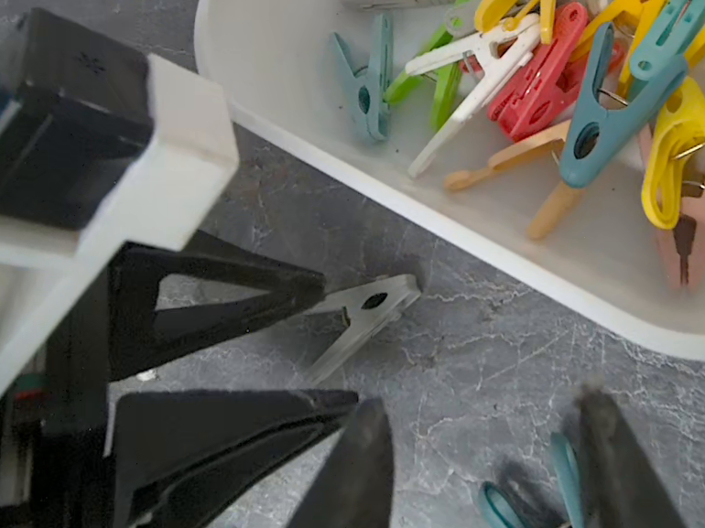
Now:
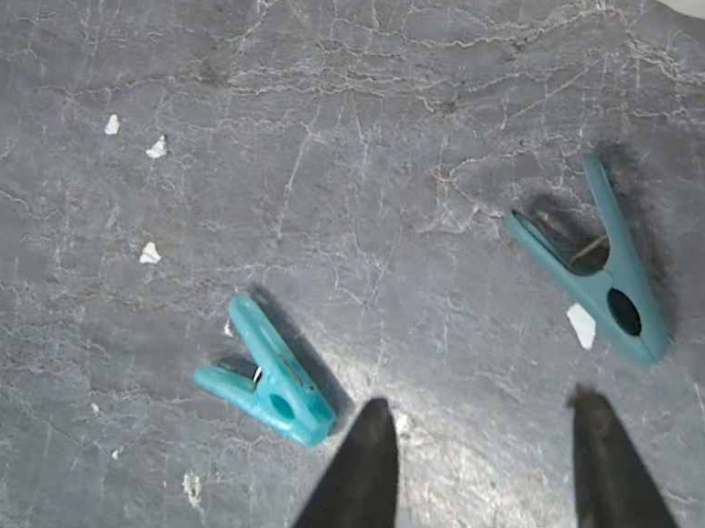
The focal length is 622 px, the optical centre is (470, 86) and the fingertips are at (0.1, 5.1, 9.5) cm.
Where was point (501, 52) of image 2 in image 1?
[478, 311]
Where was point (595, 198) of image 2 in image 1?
[561, 479]
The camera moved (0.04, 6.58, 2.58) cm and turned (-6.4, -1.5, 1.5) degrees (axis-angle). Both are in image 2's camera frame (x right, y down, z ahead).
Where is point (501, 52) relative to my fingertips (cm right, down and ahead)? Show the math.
Same point in image 1: (478, 311)
Lens distortion: small, but non-square pixels can throw off triangulation
Depth by eye: about 22.4 cm
Right of the camera = (x - centre x) * depth / focal length = (501 - 470) * 22.4 / 622 = 1.1 cm
Down from the camera = (y - centre y) * depth / focal length = (52 - 86) * 22.4 / 622 = -1.2 cm
Offset = (right, down, depth) - fingertips = (1.1, -1.2, 22.4) - (0.1, 5.1, 9.5) = (1.0, -6.3, 12.9) cm
Between the fingers? no
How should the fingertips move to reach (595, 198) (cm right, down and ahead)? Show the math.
Same point in image 1: (561, 479)
Lens distortion: small, but non-square pixels can throw off triangulation
Depth by eye: about 18.7 cm
Right of the camera: about 3.8 cm
Down from the camera: about 3.1 cm
Offset = (right, down, depth) - fingertips = (3.8, 3.1, 18.7) - (0.1, 5.1, 9.5) = (3.7, -2.0, 9.2) cm
Between the fingers? no
